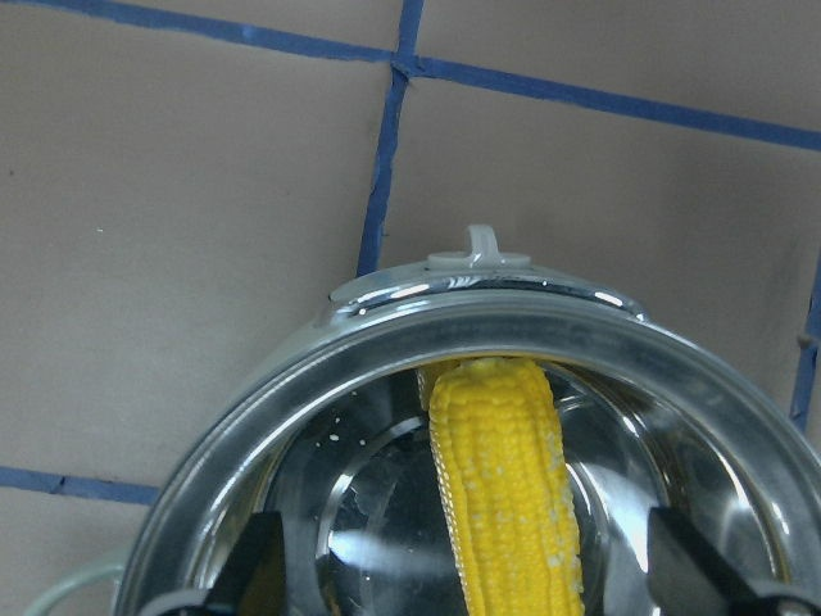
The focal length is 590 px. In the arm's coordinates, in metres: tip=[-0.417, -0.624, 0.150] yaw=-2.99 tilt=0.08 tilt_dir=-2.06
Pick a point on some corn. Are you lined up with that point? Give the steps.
Corn: pixel (494, 420)
Where the gripper would land: (440, 458)
Gap right in the picture ≈ 0.019 m
Gap up in the picture ≈ 0.015 m
Picture right, in the arm's axes = (cos(yaw), sin(yaw)) = (cos(-2.99), sin(-2.99)) = (-0.989, -0.151)
Picture up, in the arm's axes = (-sin(yaw), cos(yaw)) = (0.151, -0.989)
Move = gap right · picture right + gap up · picture up = 0.019 · (-0.989, -0.151) + 0.015 · (0.151, -0.989) = (-0.017, -0.018) m
Target = tip + move = (-0.417, -0.624) + (-0.017, -0.018) = (-0.434, -0.642) m
Length of the move = √((-0.017)² + (-0.018)²) = 0.025 m
Lined up (within 0.02 m)? 0.025 ≥ 0.02, so no
